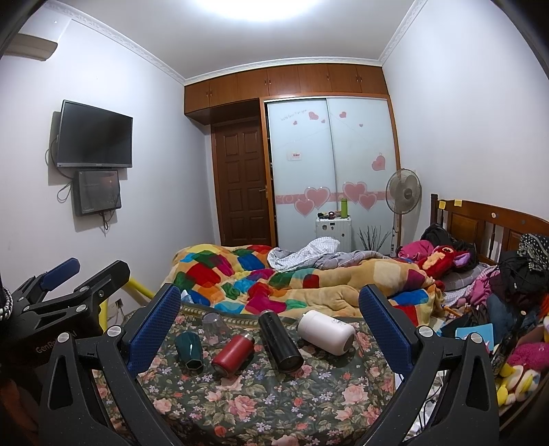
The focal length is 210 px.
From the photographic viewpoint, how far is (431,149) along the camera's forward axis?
1.315 metres

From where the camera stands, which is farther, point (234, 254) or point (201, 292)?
point (234, 254)

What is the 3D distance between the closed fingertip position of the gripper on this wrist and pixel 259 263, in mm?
1160

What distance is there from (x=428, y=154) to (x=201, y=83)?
2691 millimetres

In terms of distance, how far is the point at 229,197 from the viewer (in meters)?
3.071

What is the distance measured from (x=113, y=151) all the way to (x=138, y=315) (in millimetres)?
1629

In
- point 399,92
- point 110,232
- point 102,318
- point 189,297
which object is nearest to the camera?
point 189,297

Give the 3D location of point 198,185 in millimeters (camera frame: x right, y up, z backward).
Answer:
(-944, 560, -2759)

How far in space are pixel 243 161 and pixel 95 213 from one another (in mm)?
2187

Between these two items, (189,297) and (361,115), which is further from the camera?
(361,115)

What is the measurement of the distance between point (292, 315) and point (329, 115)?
2.158 m

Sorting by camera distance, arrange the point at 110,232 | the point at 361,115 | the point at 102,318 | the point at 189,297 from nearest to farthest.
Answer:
the point at 189,297
the point at 102,318
the point at 110,232
the point at 361,115

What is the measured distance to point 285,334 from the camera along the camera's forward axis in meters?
0.467

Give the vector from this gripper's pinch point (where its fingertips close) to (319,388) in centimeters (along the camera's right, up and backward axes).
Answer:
(10.8, -30.5, -21.2)

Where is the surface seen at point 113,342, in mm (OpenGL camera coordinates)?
(-68, -51, -65)

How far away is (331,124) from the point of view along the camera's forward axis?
2095 mm

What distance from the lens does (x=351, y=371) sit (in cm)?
36.9

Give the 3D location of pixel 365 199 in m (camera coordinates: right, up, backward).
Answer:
(1.093, 0.308, -2.177)

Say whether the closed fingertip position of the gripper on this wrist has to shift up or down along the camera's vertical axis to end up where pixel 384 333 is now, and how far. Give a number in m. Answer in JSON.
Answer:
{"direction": "down", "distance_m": 0.019}

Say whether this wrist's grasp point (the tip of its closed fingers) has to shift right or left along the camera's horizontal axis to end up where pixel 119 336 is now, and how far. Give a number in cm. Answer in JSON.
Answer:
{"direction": "left", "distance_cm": 7.0}

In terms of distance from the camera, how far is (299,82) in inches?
79.58

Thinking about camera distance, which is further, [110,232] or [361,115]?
[361,115]

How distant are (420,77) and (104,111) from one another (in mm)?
2523

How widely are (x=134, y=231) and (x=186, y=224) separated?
90.8 cm

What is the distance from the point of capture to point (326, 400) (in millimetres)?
308

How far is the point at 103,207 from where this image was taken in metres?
1.115

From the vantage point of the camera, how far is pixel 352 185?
2.181 metres
